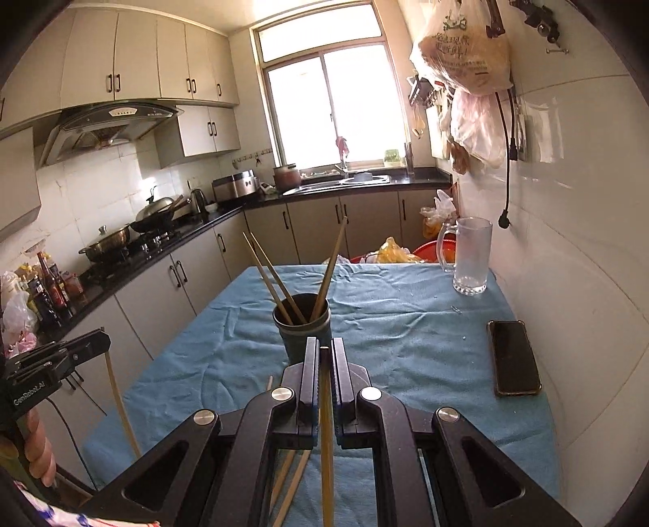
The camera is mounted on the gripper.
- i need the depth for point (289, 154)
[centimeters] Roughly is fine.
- 208 centimeters
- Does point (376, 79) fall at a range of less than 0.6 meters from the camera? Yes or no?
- No
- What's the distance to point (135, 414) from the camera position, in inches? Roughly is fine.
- 12 inches
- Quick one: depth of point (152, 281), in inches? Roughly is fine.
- 40 inches
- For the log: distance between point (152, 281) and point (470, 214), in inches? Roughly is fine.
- 60 inches
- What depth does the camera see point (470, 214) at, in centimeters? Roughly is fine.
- 96 centimeters
